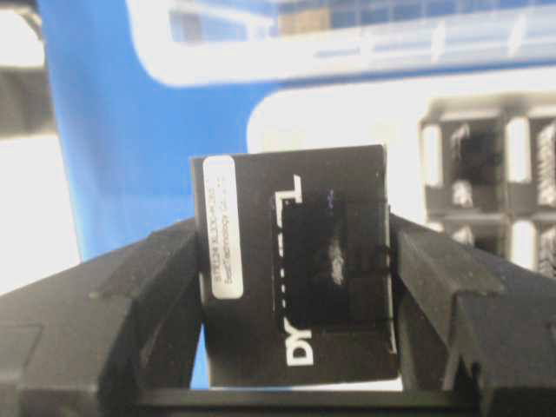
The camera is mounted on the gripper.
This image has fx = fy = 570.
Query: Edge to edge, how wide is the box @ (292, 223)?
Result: 44 millimeters
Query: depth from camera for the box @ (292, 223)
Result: 132 millimeters
